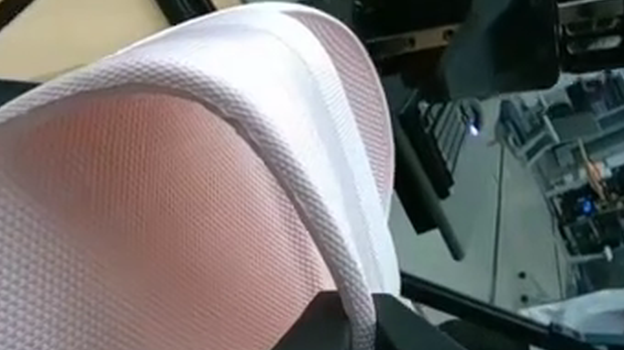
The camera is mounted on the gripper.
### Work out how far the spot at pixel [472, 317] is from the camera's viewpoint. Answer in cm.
65.0 centimetres

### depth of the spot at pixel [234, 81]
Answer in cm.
9.1 centimetres

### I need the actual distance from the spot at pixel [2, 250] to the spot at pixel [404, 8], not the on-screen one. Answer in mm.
237 millimetres

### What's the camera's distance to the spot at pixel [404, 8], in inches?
12.0 inches

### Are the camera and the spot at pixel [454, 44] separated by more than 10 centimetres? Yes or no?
Yes

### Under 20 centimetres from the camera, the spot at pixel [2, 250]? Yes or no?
Yes

